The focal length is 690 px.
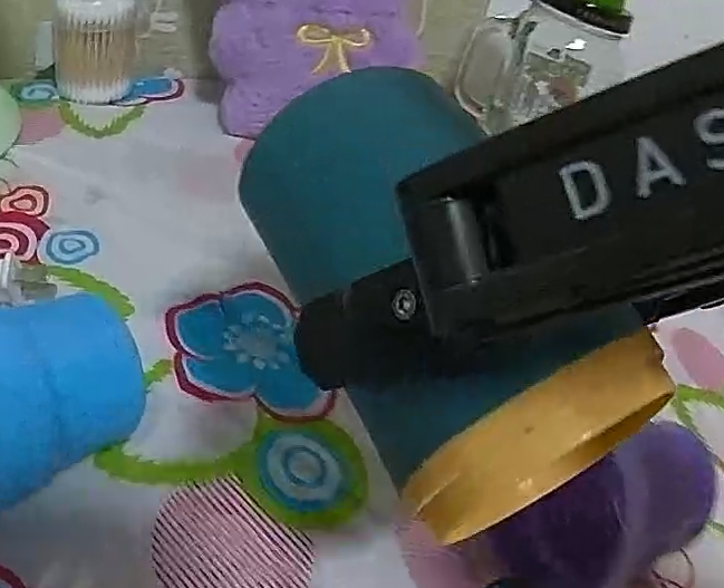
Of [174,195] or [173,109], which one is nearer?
[174,195]

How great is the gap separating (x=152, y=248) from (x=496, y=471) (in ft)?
0.805

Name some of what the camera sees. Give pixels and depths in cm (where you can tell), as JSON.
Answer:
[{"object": "floral worktop", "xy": [234, 553], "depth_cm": 21.0}, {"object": "purple cup", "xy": [611, 521]}, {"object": "teal cup", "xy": [349, 175], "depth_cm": 14.8}, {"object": "blue cup", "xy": [11, 403], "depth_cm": 16.8}]

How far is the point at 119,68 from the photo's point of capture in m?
0.431

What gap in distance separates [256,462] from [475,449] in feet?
0.455

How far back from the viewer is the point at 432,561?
0.747ft

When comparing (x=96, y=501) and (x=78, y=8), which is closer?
(x=96, y=501)

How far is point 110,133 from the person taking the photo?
15.90 inches

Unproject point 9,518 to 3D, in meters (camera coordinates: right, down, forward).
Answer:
(-0.114, 0.073, 0.195)

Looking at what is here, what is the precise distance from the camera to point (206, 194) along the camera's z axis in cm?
36.9

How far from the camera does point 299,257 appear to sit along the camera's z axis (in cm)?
15.4

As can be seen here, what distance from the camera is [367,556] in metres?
0.223

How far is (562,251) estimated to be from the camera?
72 millimetres

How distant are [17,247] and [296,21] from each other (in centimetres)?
21.2

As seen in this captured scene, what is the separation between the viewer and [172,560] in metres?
0.201

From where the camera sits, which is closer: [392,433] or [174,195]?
[392,433]

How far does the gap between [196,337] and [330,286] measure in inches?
5.97

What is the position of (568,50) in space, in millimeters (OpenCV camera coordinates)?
(139, -156, 412)
